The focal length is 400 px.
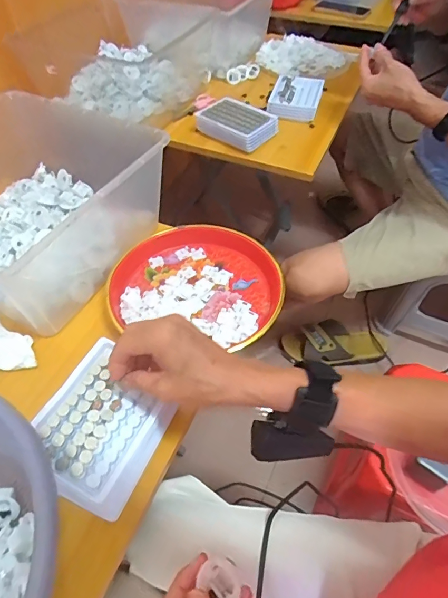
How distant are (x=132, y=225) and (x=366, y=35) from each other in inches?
40.20

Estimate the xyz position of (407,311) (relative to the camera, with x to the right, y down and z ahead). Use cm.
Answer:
(45.9, 3.1, 101.0)

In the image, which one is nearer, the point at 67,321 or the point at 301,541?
the point at 301,541

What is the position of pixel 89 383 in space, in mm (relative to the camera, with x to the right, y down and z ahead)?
(-128, 81, 386)

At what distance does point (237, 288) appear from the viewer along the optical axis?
1.784 ft

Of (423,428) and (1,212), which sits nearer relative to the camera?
(423,428)

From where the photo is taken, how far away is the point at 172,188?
1035 mm

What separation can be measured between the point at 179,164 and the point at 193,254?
0.511 meters

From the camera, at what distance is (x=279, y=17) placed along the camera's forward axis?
1.160 metres

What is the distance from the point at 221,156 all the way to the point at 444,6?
0.475m

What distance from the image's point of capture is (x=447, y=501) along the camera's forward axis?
585mm

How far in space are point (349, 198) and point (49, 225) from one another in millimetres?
985

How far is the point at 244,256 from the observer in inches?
22.90

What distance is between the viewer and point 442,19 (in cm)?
77.0

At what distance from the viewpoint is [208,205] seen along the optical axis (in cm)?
108.2

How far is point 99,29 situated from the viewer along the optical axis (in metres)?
0.878

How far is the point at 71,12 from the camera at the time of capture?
0.821 m

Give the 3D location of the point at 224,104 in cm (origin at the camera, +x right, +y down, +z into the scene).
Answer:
(0.2, -37.5, 77.9)

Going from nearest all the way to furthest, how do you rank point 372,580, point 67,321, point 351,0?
point 372,580 → point 67,321 → point 351,0

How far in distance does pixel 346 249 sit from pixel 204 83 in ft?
1.668

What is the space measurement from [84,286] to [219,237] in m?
0.199

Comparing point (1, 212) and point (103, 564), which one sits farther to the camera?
point (1, 212)

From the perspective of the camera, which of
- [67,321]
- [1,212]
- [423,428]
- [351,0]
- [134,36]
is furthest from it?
[351,0]
